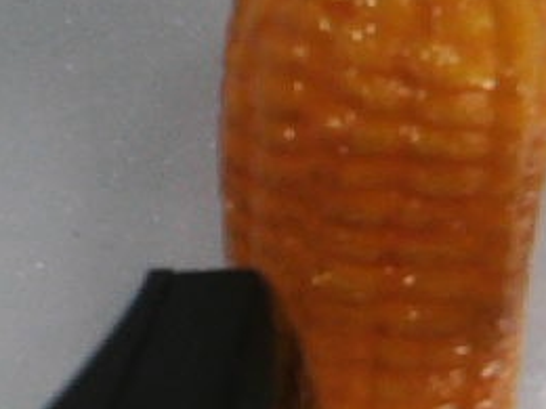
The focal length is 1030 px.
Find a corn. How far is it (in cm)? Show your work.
Pixel: (393, 74)
Endpoints: (225, 227), (532, 227)
Span in pixels = 532 − 225 = 307 px
True span ≈ 3.6 cm
Depth = focal length × true span / span in pixels = 1030 × 3.6 / 307 = 12.1 cm
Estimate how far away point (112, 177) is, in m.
0.163
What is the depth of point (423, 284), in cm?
11.4
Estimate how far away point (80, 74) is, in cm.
16.1
